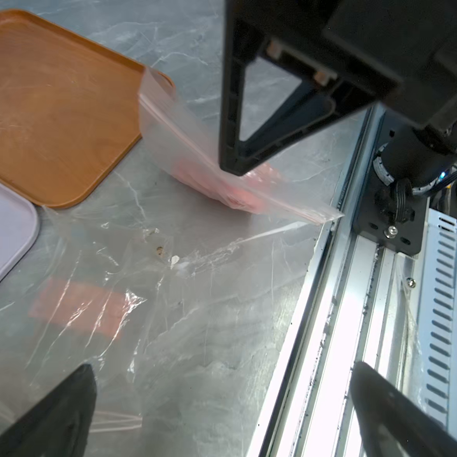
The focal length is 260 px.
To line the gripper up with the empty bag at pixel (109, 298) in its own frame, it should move 103 mm left and 70 mm down.
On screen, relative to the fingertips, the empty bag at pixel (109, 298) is higher.
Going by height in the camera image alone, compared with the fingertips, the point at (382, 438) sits lower.
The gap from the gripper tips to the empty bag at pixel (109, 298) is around 174 mm.
